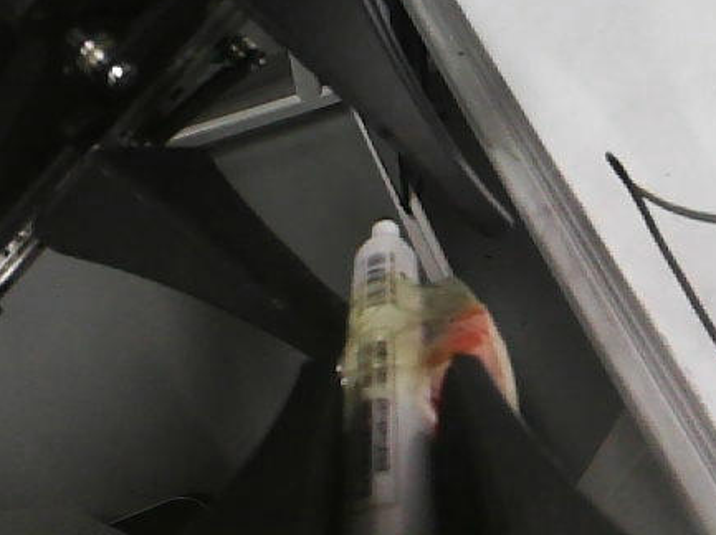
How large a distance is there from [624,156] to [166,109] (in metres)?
0.15

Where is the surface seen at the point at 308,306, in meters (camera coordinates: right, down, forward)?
(-0.010, 0.008, 0.162)

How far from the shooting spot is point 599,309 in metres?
0.26

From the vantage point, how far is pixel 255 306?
6.22 inches

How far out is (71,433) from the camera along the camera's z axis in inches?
49.22

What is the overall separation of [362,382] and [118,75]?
0.286 ft

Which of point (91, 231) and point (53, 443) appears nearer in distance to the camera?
point (91, 231)

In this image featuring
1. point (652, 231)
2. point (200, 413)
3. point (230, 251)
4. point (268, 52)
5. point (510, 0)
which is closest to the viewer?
point (230, 251)

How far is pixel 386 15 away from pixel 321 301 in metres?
0.06

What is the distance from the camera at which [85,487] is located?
1210mm

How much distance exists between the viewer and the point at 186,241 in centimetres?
15.4

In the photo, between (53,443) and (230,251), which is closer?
(230,251)

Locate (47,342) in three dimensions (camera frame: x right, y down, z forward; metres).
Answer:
(-0.487, 0.116, 1.324)

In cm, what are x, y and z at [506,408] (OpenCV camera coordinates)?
(1.8, 1.7, 9.8)

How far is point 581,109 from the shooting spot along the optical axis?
0.870 feet

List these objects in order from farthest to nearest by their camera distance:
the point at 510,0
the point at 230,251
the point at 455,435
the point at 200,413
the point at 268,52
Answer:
the point at 200,413 → the point at 510,0 → the point at 268,52 → the point at 230,251 → the point at 455,435

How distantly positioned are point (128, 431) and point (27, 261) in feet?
3.68

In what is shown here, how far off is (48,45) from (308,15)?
4.9cm

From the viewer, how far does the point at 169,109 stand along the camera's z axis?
172 millimetres

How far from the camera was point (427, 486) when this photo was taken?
10.0 centimetres

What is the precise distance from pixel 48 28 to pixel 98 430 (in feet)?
3.87

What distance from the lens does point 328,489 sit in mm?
85

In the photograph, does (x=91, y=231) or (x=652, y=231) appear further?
(x=652, y=231)
